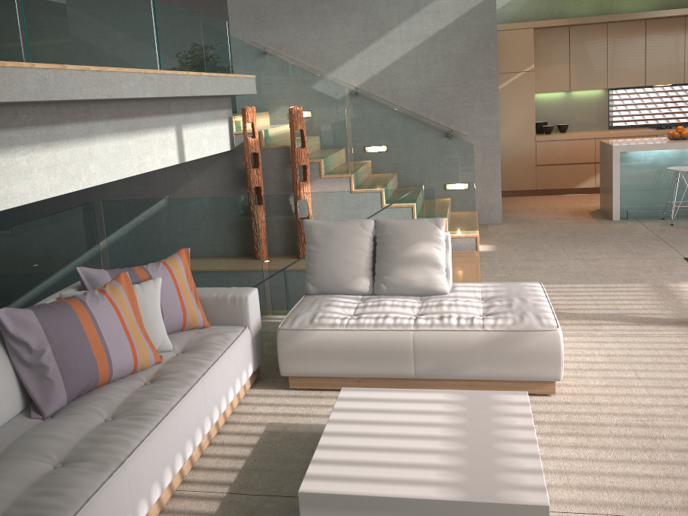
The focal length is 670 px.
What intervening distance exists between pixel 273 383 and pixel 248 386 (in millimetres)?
169

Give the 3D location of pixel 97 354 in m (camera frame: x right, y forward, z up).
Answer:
(-1.15, 3.13, -0.44)

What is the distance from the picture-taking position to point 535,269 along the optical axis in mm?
6220

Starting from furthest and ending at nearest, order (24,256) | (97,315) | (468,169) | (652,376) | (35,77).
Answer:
1. (468,169)
2. (24,256)
3. (652,376)
4. (35,77)
5. (97,315)

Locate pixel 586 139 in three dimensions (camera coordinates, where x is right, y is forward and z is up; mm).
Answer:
(3575, 9819, 1742)

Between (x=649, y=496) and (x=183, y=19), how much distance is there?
4.96 m

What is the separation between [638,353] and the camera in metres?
4.23

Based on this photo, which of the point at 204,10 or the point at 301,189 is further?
the point at 204,10

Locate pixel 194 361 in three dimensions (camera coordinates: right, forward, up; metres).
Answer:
(-0.76, 3.44, -0.53)

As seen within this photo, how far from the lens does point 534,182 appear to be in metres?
10.1

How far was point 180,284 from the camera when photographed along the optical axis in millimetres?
3870

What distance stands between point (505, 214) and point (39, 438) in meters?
7.09

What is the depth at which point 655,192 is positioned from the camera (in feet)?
26.5

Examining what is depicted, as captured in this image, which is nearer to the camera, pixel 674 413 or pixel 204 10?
pixel 674 413

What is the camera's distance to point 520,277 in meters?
5.99

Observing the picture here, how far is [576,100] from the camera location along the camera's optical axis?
10279 millimetres

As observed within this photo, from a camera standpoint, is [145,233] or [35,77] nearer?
[35,77]

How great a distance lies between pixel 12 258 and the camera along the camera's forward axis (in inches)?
175

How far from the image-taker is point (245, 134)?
22.8ft

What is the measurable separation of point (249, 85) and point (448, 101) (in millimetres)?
2579

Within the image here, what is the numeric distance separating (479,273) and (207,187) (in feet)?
10.3

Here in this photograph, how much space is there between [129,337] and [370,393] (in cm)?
121

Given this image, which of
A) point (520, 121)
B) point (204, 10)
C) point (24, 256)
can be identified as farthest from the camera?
point (204, 10)
